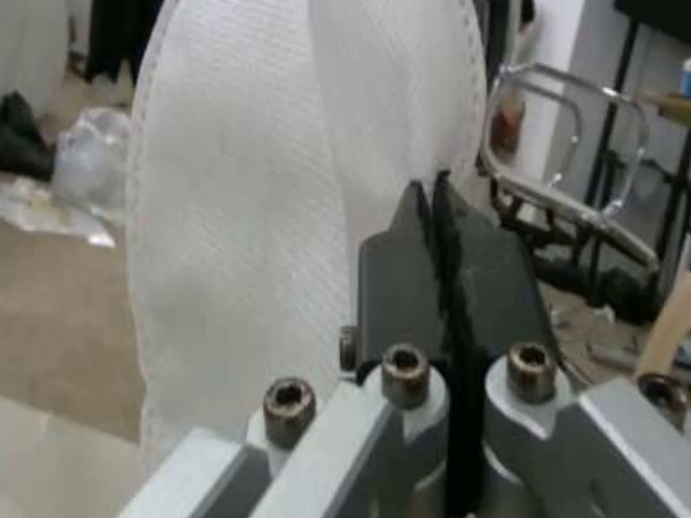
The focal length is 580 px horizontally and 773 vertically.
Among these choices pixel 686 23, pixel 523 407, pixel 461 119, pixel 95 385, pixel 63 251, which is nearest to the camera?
pixel 523 407

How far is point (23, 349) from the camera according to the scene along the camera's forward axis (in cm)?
109.8

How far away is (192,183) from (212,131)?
0.013m

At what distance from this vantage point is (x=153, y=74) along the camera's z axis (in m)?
0.175

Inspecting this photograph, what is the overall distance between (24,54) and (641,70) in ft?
9.542

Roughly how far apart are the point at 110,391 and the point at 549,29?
2938 millimetres

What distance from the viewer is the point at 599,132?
3015 millimetres

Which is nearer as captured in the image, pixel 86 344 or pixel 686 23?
pixel 86 344

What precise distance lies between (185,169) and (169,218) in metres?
0.012

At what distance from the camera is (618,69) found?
2953mm

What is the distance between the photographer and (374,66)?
0.155 meters

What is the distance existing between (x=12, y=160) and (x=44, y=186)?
0.508ft

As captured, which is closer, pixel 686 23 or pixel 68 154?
pixel 68 154

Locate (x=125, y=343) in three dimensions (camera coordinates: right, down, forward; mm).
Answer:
(-444, 128, 1212)

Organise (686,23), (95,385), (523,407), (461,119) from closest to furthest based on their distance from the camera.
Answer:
(523,407) → (461,119) → (95,385) → (686,23)

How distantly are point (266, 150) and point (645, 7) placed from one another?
3193 mm

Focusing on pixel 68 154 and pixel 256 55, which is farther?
pixel 68 154

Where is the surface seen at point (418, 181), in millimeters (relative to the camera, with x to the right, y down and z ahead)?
(19, -15, 147)

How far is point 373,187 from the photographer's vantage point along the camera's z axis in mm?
152

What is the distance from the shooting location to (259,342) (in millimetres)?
166

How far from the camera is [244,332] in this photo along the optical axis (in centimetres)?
16.8

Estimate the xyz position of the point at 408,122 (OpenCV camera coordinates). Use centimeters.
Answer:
(1.7, -2.7, 15.2)

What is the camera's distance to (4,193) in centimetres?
174.0
